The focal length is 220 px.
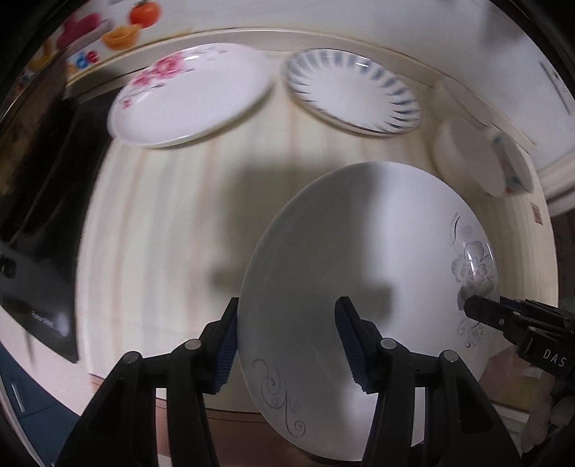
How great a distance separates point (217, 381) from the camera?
6.7cm

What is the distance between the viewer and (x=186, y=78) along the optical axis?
227 millimetres

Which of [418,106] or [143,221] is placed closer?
[143,221]

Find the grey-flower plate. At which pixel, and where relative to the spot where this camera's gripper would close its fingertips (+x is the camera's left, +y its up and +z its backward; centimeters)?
[359,273], offset (-4.7, 1.5, -1.7)

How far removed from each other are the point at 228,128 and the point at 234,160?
1.84 inches

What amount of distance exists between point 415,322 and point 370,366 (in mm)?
104

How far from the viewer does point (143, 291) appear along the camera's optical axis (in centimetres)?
17.3

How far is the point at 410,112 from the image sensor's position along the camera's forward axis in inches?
9.34

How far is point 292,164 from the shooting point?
21.3 centimetres

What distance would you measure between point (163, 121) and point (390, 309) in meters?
0.311

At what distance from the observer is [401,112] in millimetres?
241

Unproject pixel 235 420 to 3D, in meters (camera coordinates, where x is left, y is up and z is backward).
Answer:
(0.053, -0.166, -0.154)

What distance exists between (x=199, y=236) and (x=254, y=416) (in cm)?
17.8

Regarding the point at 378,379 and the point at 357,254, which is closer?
the point at 378,379

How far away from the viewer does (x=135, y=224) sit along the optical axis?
7.24 inches

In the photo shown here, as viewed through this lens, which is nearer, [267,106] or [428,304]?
[428,304]

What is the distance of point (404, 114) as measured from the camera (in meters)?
0.238

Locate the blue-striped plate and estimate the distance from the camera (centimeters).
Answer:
[352,93], 24.5 centimeters

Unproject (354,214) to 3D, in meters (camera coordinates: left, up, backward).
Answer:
(-0.041, 0.019, -0.137)

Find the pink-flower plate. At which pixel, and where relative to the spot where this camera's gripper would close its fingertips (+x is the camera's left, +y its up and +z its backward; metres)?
(191,97), offset (0.131, 0.226, -0.089)

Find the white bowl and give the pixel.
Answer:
[464,155]
